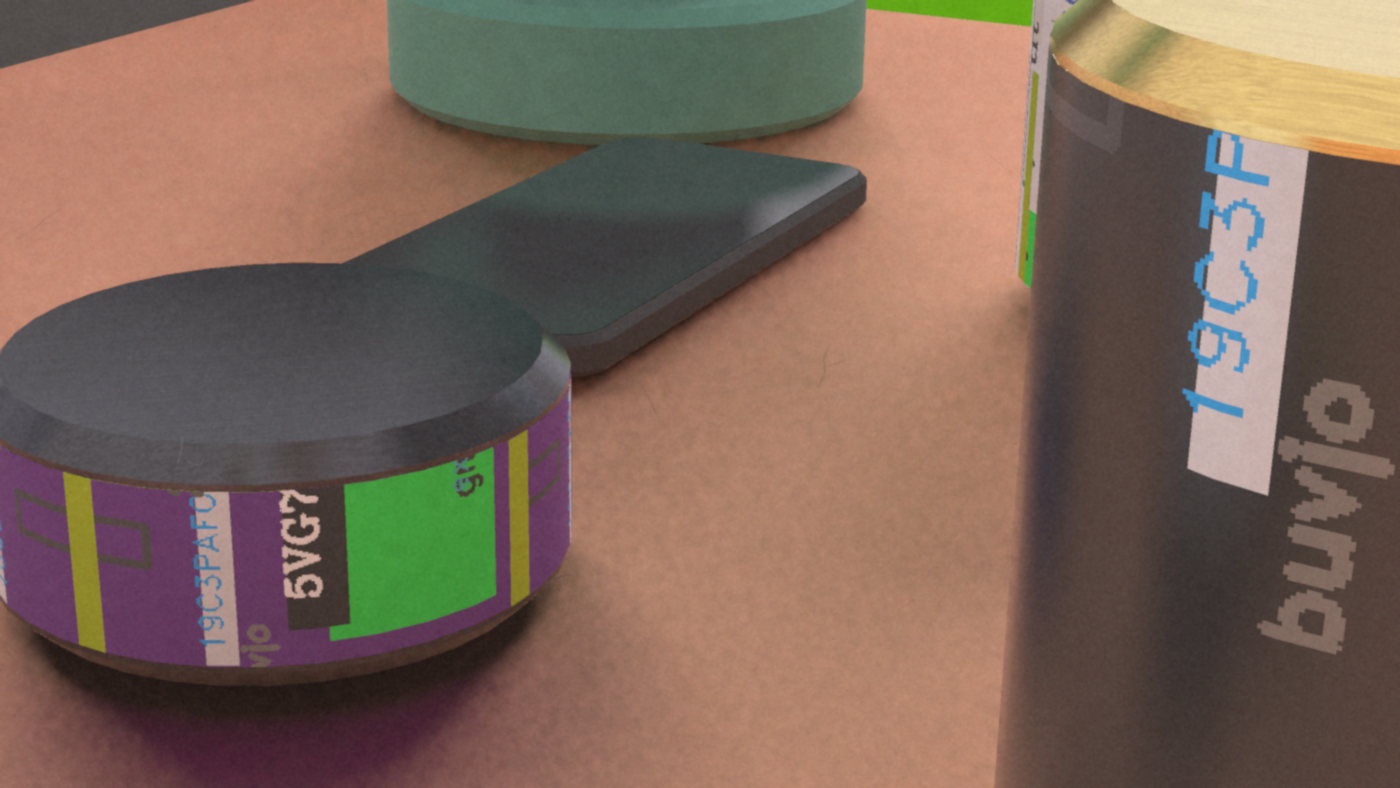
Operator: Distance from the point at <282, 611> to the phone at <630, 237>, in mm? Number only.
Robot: 189
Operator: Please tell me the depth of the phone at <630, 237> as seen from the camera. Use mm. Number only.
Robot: 463
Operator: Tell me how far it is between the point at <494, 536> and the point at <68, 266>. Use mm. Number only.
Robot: 199
